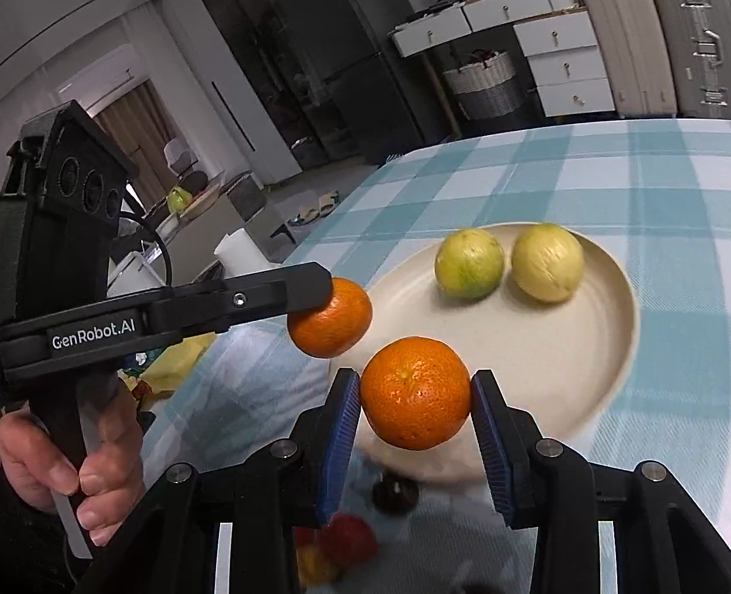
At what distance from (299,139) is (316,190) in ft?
1.927

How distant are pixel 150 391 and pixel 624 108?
6.113 feet

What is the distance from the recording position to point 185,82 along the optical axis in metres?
2.677

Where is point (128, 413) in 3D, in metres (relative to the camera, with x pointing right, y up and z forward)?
(-0.124, -0.059, 0.149)

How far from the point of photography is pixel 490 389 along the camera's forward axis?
0.104 metres

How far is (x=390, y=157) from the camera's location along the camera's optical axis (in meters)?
2.128

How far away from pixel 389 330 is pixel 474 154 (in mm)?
327

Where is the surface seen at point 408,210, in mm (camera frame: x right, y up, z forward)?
(51, 105, 424)

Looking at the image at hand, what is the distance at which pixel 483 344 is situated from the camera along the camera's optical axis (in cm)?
21.8

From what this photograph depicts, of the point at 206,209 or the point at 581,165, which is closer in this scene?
the point at 581,165

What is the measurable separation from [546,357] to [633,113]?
1588mm

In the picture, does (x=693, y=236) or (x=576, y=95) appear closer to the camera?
(x=693, y=236)

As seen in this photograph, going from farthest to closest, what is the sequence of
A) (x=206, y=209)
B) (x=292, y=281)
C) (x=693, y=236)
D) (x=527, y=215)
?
(x=206, y=209), (x=527, y=215), (x=693, y=236), (x=292, y=281)

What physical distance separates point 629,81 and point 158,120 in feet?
16.773

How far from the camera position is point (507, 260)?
10.06 inches

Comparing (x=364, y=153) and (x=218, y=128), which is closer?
(x=364, y=153)

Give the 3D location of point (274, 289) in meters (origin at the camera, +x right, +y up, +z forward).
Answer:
(-0.037, 0.003, 0.141)

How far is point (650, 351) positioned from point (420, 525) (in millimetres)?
157

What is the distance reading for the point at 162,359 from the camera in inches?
21.17

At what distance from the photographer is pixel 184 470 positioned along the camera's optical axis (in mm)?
73

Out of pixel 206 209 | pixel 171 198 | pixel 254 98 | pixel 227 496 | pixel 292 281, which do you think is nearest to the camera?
pixel 227 496

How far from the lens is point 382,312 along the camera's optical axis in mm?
279

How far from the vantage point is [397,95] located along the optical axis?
1.747 meters
